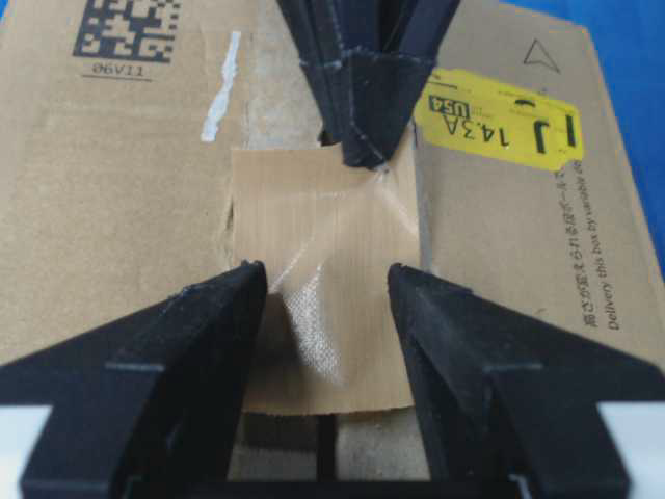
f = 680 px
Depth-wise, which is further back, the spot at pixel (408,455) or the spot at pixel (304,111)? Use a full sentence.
Between the spot at pixel (408,455) and the spot at pixel (304,111), the one lying at greater depth is the spot at pixel (304,111).
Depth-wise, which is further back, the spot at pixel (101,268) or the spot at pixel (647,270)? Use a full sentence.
Between the spot at pixel (101,268) and the spot at pixel (647,270), the one lying at greater depth is the spot at pixel (647,270).
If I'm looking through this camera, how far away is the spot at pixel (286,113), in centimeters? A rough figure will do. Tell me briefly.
The depth at the spot at pixel (286,113) is 20cm.
